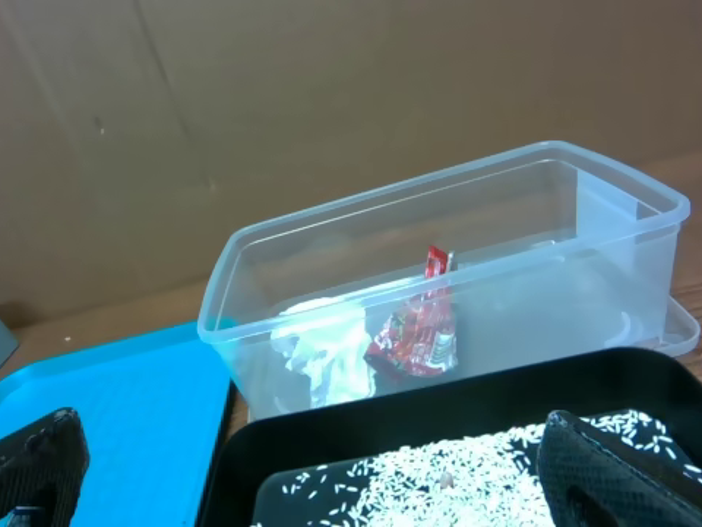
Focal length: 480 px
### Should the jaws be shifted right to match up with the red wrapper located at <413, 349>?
yes

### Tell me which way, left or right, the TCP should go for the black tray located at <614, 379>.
right

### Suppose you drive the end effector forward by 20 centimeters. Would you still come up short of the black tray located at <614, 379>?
no

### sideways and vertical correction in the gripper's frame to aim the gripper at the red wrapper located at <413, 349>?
2.6 inches right, 4.3 inches down

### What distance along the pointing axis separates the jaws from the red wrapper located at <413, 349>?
approx. 7.3 inches

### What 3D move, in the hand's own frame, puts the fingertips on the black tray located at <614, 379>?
7.0 inches right, 4.2 inches down, 6.0 inches forward

